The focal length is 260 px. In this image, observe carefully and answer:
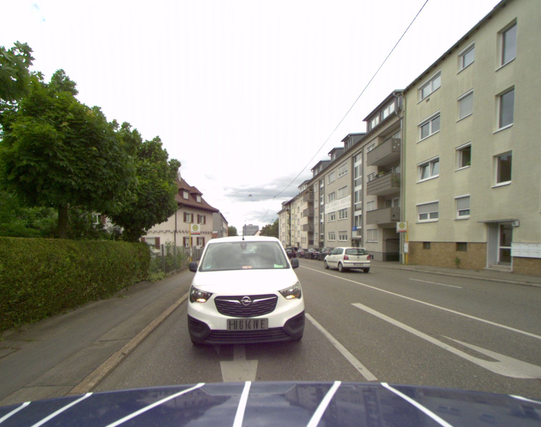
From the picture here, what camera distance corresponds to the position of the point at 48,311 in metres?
4.54

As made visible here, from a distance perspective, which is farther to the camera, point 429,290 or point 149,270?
point 149,270

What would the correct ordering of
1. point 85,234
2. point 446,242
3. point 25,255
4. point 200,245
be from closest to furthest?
1. point 25,255
2. point 85,234
3. point 446,242
4. point 200,245

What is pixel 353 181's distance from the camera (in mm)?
31988

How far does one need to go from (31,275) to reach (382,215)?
927 inches

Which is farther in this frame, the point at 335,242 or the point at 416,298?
the point at 335,242

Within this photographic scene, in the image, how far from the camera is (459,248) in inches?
660

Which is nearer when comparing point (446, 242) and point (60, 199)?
point (60, 199)

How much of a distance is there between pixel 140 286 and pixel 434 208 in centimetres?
1885

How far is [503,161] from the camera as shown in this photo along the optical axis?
15.8m

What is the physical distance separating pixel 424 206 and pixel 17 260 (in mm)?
22030

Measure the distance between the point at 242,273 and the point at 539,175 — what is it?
14.7 metres

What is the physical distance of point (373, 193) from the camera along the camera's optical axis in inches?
999

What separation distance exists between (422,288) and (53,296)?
11483 mm

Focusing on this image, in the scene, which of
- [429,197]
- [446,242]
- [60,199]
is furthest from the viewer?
[429,197]

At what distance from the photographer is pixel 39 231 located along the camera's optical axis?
9.64m

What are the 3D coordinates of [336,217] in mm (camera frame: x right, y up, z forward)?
(8739, -694, 36943)

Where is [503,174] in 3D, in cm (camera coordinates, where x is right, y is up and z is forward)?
(1238, 194, 1576)

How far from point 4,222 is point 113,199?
5.53m

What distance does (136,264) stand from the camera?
8.72 meters

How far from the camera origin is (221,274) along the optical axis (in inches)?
221

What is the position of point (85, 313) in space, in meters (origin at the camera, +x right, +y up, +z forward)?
(-4.49, -2.41, 5.78)

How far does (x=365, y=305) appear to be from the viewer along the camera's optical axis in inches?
281
